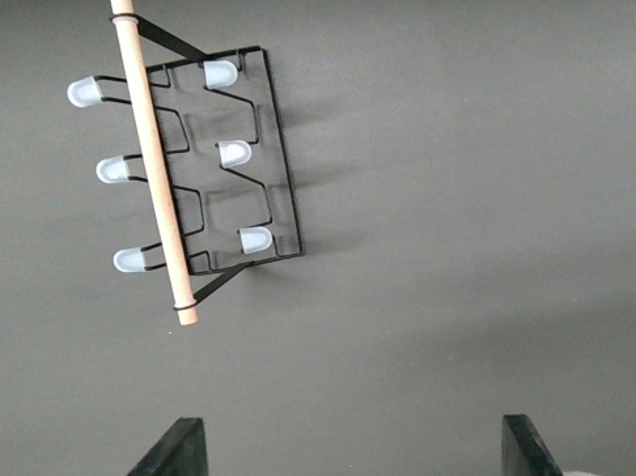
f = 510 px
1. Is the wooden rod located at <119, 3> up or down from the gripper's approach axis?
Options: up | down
up
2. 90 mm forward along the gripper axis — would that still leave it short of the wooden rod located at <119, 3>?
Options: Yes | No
Yes
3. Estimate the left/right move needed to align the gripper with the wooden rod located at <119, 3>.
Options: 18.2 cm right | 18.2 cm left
18.2 cm left
